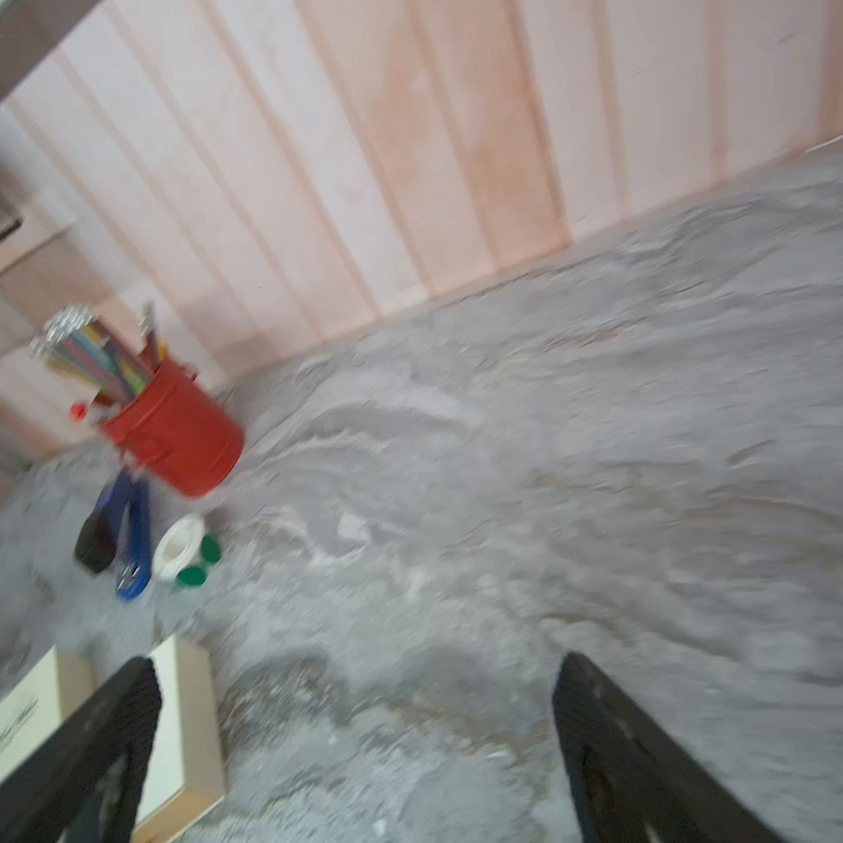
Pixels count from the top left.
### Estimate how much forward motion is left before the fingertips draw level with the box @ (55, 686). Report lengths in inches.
6.8 in

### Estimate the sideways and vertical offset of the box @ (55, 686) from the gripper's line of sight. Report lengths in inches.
9.3 in left, 9.8 in down

